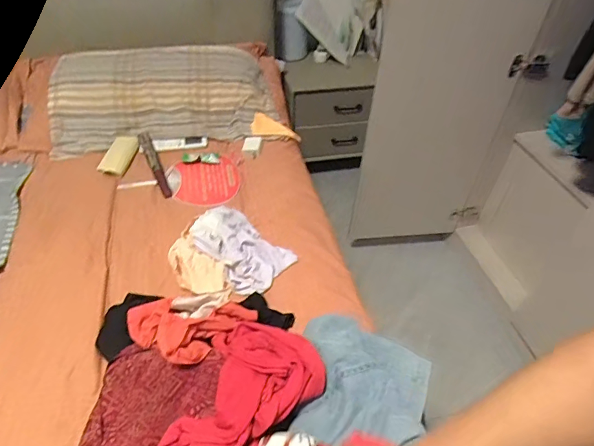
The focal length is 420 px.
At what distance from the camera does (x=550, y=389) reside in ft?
1.108

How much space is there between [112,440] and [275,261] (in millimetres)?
486

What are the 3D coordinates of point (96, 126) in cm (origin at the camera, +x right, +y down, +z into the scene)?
(-61.1, -29.3, 129.4)

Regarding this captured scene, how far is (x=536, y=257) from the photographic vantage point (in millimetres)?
1566

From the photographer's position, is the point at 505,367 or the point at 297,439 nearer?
the point at 297,439

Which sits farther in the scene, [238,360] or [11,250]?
[11,250]

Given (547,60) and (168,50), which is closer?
(547,60)

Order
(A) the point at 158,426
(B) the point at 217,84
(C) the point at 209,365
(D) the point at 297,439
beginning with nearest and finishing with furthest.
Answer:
(D) the point at 297,439 < (A) the point at 158,426 < (C) the point at 209,365 < (B) the point at 217,84

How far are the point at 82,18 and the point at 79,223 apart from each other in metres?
1.211

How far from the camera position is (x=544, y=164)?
1386 mm

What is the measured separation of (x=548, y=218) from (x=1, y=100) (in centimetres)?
190.3

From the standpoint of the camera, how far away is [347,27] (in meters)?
1.962

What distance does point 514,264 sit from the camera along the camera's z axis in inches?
63.13

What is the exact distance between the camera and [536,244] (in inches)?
61.25

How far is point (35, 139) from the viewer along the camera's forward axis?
1264 mm

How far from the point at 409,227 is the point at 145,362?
4.110ft

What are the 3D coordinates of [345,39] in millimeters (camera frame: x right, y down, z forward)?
(229, -861, 1993)

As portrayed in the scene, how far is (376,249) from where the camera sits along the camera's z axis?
5.601 ft

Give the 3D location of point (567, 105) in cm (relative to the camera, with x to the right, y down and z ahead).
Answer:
(67.2, -29.0, 105.6)

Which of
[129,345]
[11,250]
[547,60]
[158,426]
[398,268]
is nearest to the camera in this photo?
[158,426]

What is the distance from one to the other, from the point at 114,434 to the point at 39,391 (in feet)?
0.877

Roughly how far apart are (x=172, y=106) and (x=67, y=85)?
333 mm

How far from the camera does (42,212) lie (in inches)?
42.03
